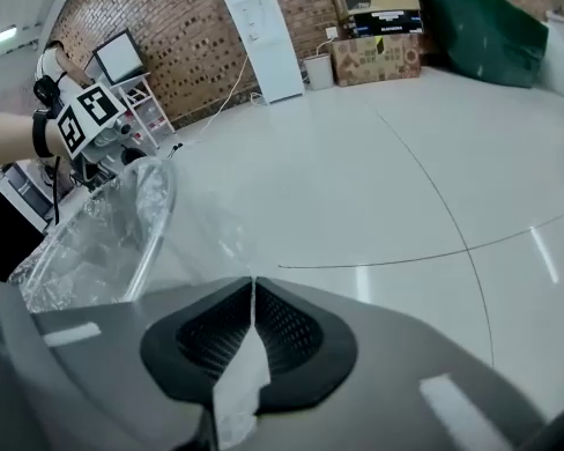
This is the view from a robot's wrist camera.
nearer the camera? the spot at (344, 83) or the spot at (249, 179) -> the spot at (249, 179)
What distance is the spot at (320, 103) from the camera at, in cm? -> around 85.3 cm
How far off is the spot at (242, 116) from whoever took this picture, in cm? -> around 110.8 cm
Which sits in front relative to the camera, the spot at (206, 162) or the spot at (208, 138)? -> the spot at (206, 162)
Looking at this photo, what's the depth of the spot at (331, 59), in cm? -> around 88.5 cm
